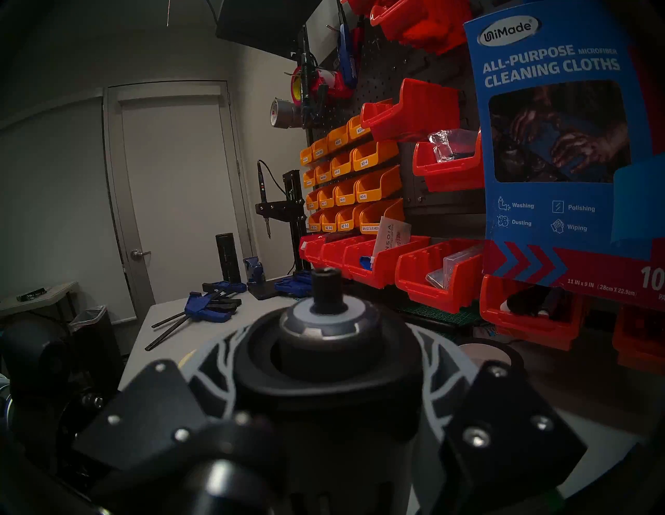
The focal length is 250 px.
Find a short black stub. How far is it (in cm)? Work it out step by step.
Location: (325, 287)
Edge pixels: (312, 291), (342, 290)
Size in pixels = √((342 - 312)² + (291 - 290)²) = 30 px
True size ≈ 1.1 cm
Depth = focal length · true size / size in pixels = 250 · 1.1 / 30 = 9.2 cm
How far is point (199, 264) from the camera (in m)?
2.23
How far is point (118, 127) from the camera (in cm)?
178.6
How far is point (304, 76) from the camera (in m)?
0.60
